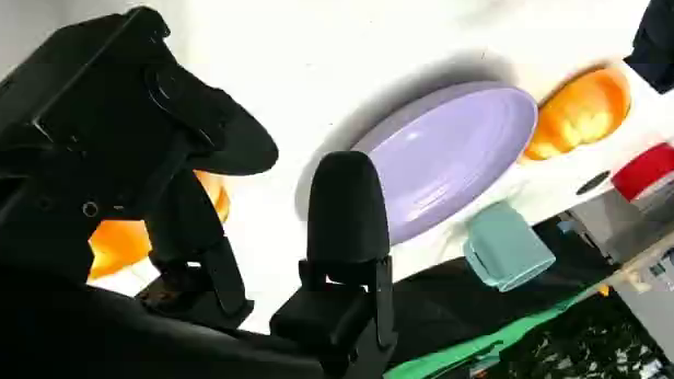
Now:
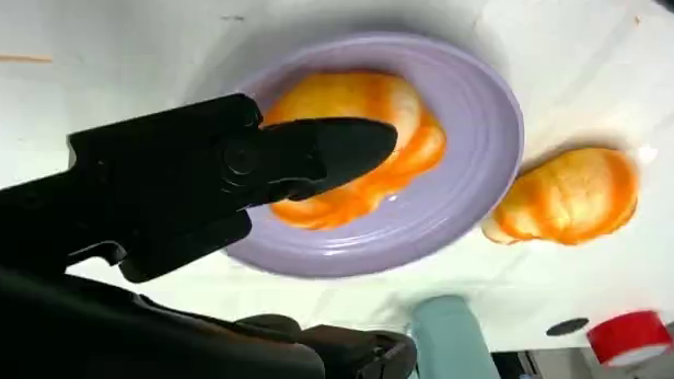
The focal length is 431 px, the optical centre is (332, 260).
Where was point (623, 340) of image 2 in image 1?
[643, 176]
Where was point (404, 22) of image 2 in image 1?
[436, 74]
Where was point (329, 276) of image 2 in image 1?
[410, 237]
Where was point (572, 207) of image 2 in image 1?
[582, 129]
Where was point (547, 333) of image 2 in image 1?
[577, 193]
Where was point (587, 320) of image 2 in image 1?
[608, 172]
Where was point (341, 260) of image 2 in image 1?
[415, 222]
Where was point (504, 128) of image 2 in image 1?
[521, 105]
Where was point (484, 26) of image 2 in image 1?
[490, 50]
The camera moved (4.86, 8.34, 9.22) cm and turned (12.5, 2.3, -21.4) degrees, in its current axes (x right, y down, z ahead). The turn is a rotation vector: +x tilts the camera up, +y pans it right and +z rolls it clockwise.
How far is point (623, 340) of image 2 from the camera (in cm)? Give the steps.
Match in image 1: (643, 176)
Lens distortion: small
Corrected for the turn = (643, 176) rotated by (-12.5, -2.3, 21.4) degrees = (612, 383)
Parallax in y = 383 − 340 = 43 px
Pixels from centre = 383 − 260 = 123 px
Depth = (focal length × move down − pixels from centre × move ahead) ÷ parallax = (431 × 8.34 − 123 × 9.22) ÷ 43 = (3594.54 − 1134.06) ÷ 43 = 2460.48 ÷ 43 = 57.2 cm
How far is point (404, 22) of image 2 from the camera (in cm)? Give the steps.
Match in image 1: (436, 74)
Lens distortion: small
Corrected for the turn = (436, 74) rotated by (-12.5, -2.3, 21.4) degrees = (453, 220)
Parallax in y = 220 − 22 = 198 px
Pixels from centre = 220 − 260 = -40 px
Depth = (focal length × move down − pixels from centre × move ahead) ÷ parallax = (431 × 8.34 − (-40) × 9.22) ÷ 198 = (3594.54 − (-368.8)) ÷ 198 = 3963.34 ÷ 198 = 20.0 cm
